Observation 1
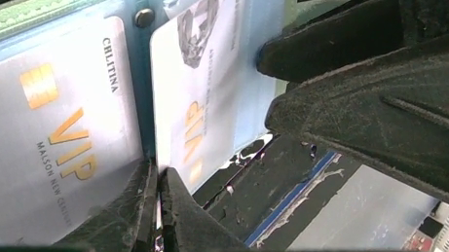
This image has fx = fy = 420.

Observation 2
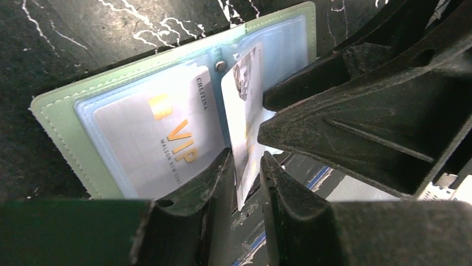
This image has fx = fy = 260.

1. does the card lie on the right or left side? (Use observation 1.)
left
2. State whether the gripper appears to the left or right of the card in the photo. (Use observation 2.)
right
